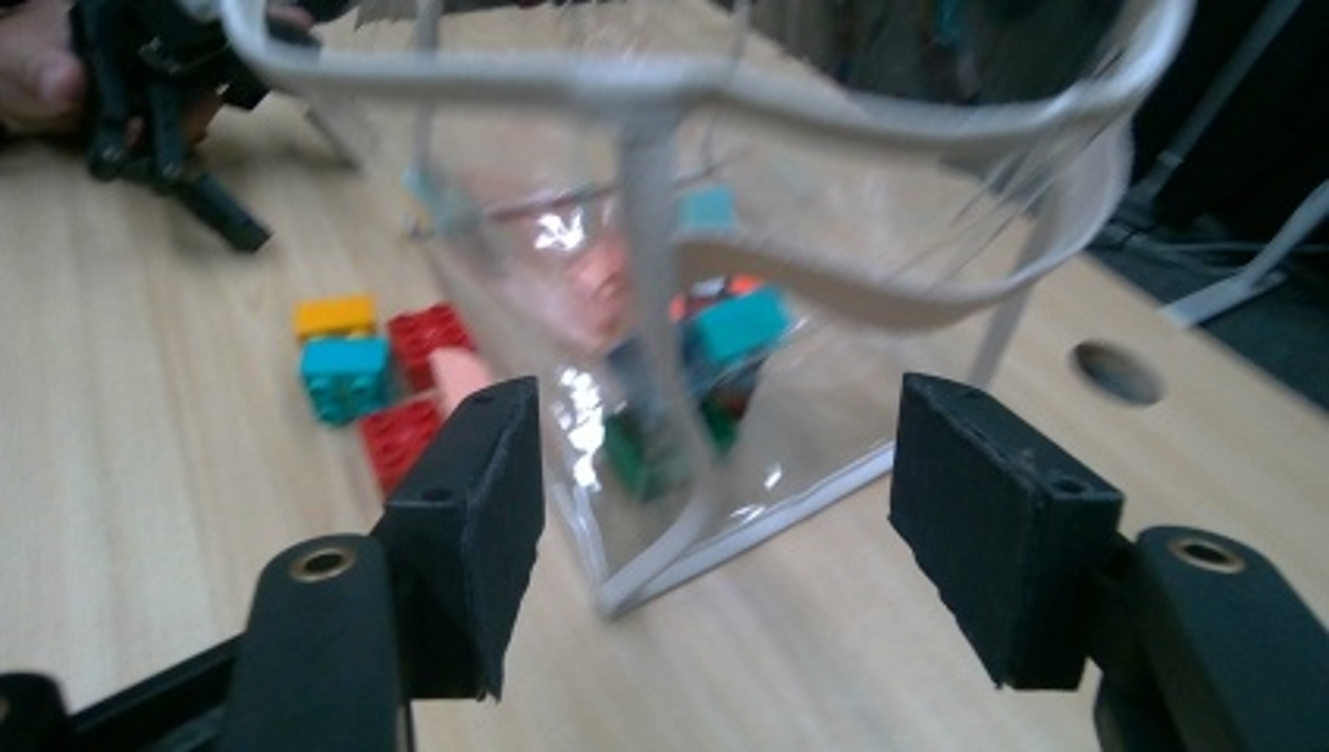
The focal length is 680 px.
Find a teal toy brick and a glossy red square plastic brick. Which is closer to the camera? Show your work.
Teal toy brick: pixel (343, 365), depth: about 26.9 cm
Glossy red square plastic brick: pixel (427, 330), depth: about 30.3 cm
Depths: 26.9 < 30.3
Closer to the camera: teal toy brick
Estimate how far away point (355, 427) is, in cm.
28.7
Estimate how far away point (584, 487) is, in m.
0.28
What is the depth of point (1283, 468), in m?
0.34
